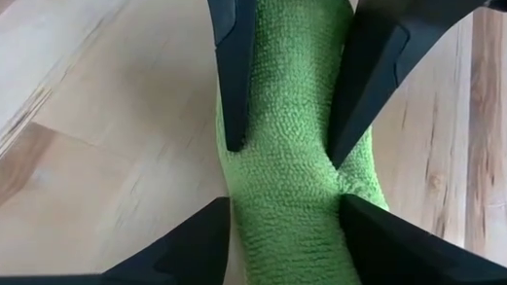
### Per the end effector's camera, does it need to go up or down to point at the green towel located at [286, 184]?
up

